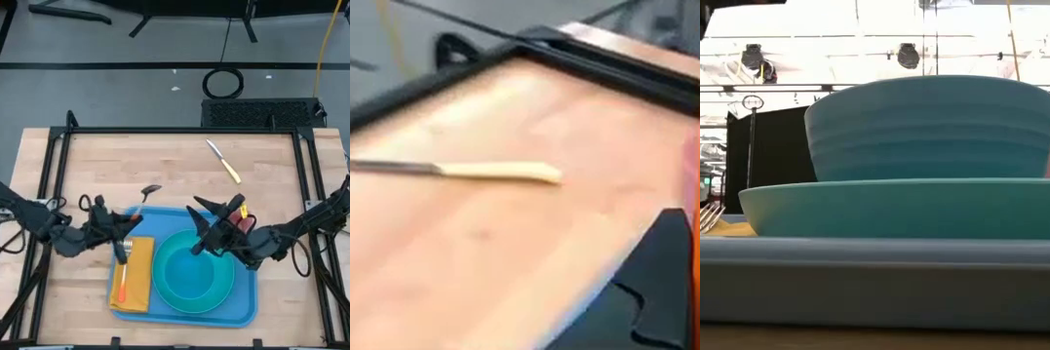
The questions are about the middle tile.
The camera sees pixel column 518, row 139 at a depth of 62.3 cm.
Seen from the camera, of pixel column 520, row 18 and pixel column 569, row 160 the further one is pixel column 520, row 18.
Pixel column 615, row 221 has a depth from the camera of 51.2 cm.
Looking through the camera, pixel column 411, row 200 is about 53.2 cm away.
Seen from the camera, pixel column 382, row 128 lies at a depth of 63.0 cm.
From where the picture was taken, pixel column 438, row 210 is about 52.0 cm away.
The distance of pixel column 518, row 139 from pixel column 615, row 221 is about 16.3 cm.
